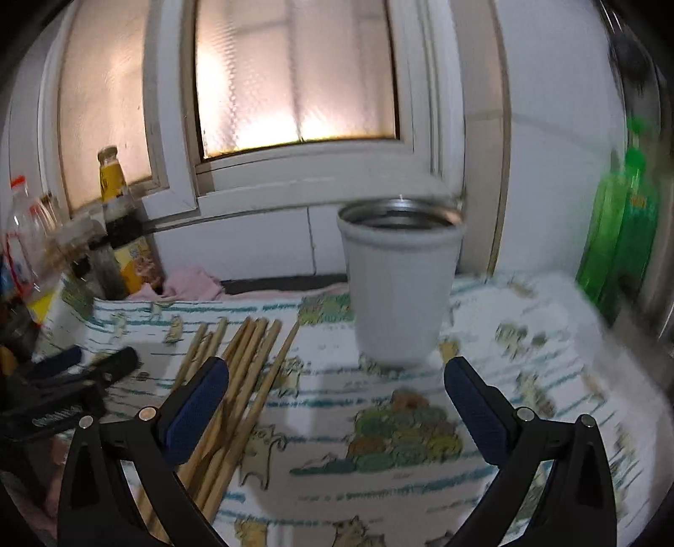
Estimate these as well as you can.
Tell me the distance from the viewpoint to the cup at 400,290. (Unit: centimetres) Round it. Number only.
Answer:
16
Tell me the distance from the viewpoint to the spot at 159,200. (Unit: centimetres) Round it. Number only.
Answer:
29
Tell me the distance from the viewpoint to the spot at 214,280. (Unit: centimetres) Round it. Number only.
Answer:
33
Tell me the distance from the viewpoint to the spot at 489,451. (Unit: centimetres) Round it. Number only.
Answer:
6
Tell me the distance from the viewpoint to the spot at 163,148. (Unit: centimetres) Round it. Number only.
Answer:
25
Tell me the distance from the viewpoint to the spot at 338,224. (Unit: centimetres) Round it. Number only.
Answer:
17
